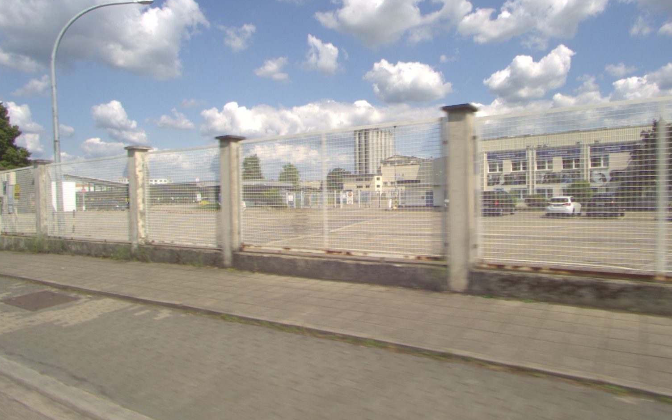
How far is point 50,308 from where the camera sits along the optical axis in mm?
6667

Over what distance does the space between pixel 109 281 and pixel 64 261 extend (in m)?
3.42

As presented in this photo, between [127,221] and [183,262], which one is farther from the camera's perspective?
[127,221]

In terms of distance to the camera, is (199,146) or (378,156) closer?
(378,156)

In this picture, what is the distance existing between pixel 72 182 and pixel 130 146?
17.8 feet

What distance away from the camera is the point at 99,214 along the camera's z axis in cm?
1103

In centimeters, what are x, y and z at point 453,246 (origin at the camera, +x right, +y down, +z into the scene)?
(156, 46, 573)

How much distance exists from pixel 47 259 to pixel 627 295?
1192 cm

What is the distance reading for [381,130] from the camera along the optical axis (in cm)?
643

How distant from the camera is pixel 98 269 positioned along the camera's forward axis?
9166 millimetres

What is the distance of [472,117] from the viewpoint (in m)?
5.67

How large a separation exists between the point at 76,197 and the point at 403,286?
11967 mm

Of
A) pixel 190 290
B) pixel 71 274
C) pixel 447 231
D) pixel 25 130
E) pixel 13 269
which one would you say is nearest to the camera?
pixel 447 231

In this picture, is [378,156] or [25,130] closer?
[378,156]

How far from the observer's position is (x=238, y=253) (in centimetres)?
822

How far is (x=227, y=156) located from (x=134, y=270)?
2.90 metres

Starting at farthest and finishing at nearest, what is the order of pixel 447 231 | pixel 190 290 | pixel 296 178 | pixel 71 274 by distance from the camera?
pixel 71 274 > pixel 296 178 > pixel 190 290 > pixel 447 231

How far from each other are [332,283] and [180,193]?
4.23m

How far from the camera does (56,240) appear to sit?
479 inches

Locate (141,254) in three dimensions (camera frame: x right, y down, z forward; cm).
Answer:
(-418, 92, 973)

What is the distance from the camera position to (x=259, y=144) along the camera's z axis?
306 inches

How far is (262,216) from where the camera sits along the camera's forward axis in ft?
25.7

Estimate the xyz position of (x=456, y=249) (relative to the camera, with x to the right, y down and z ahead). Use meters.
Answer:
(1.59, 0.50, 5.71)
